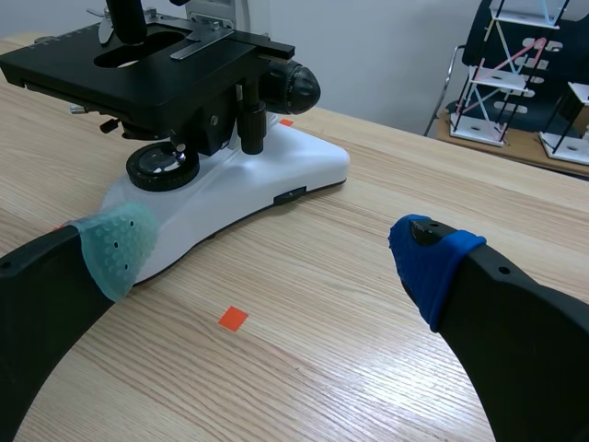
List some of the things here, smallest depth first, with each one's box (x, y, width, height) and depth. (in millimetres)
1. orange square sticker: [218, 306, 30, 26], 313 mm
2. black chair: [424, 0, 165, 136], 1087 mm

